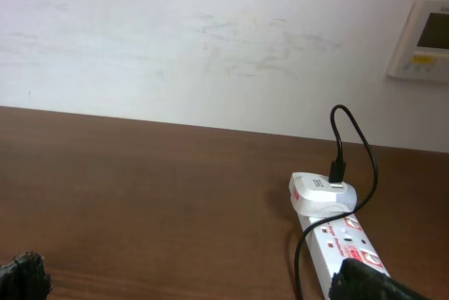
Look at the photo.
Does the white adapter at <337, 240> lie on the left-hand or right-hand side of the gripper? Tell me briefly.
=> Easy: right.
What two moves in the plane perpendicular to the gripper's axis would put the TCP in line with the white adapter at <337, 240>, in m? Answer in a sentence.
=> You'd move 0.153 m right and 0.143 m down.
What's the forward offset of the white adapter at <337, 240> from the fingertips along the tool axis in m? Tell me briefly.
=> 0.189 m along the approach axis.
